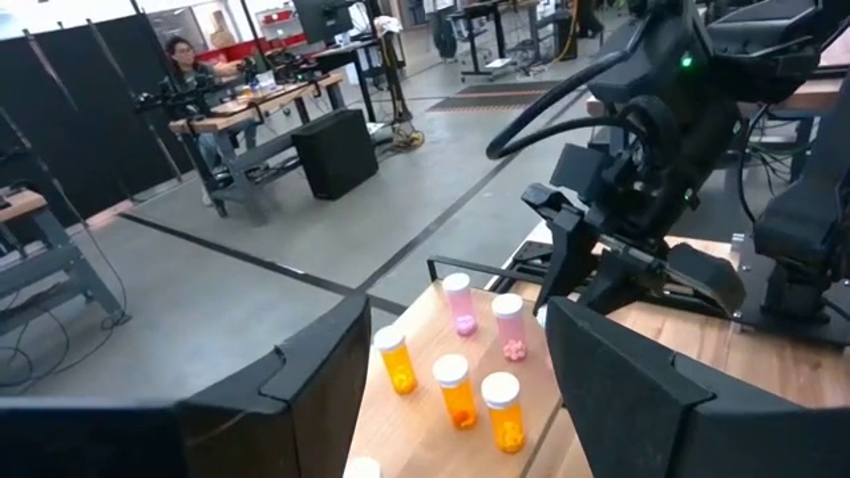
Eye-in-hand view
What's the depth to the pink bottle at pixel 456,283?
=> 0.425 m
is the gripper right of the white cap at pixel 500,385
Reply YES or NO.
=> NO
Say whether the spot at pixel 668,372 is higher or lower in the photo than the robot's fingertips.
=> lower
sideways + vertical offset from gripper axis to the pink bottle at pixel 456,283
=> right 0.017 m / down 0.127 m
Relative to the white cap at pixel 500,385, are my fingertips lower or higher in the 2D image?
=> higher
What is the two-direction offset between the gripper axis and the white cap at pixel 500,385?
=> right 0.040 m / down 0.141 m
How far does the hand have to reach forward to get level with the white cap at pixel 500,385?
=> 0.152 m
